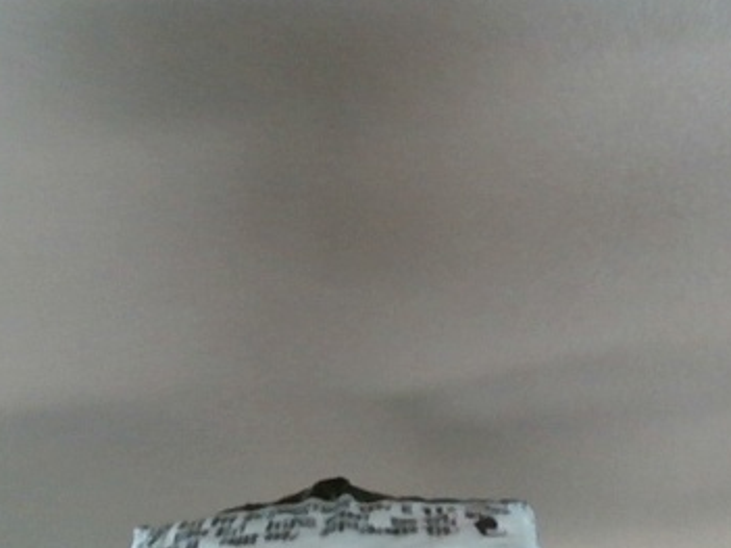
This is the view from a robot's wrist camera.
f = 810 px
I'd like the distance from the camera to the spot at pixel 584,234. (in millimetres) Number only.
182
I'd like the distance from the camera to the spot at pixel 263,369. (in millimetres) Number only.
202
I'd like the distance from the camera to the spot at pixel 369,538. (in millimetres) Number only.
112
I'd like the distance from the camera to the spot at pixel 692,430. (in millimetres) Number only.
197
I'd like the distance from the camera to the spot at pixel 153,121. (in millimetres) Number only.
183
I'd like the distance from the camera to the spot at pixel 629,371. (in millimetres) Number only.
192
